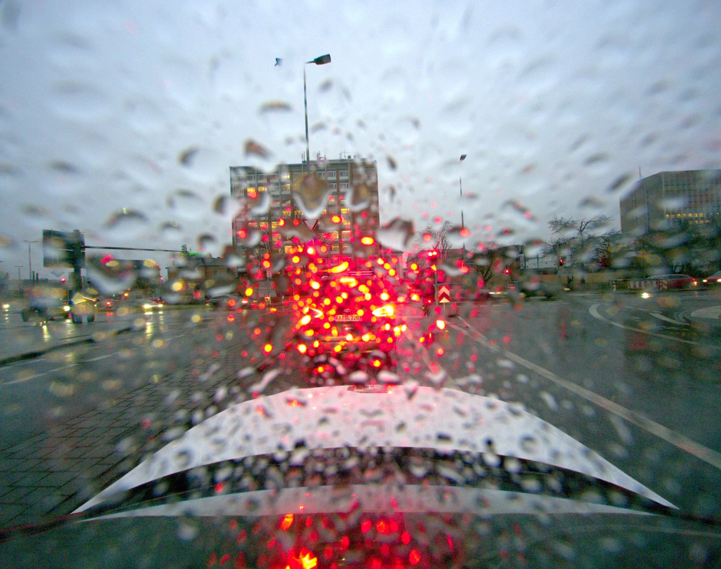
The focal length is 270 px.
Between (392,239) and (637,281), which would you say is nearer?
(392,239)

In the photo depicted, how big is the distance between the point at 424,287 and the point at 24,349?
45.8 ft

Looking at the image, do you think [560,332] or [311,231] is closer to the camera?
[560,332]

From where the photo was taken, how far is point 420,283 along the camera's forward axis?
1267 cm

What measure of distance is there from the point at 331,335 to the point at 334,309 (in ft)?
1.45

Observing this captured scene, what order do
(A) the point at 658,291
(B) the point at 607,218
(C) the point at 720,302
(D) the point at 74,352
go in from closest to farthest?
(D) the point at 74,352 → (C) the point at 720,302 → (A) the point at 658,291 → (B) the point at 607,218

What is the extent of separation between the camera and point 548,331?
795cm

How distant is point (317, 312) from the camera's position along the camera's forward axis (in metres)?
4.88

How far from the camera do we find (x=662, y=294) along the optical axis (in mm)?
21768

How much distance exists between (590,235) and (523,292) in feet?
102

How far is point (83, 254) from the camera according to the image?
18.4 metres

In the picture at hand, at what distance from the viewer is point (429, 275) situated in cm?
1252

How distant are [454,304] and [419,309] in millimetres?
1621

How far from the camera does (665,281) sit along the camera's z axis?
21701mm

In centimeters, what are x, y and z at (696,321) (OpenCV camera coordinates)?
(1058, 121, 862)

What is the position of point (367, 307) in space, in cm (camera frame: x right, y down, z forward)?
(3, 43, 485)

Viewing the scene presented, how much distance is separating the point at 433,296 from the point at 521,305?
5884 millimetres

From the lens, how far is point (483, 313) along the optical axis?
39.1ft

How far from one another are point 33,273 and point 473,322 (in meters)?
80.3

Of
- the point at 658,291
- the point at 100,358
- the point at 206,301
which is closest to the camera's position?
the point at 100,358

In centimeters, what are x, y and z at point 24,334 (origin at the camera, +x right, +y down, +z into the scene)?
(-1608, 240, 1274)

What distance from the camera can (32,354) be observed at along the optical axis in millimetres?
7500

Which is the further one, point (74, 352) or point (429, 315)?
point (429, 315)
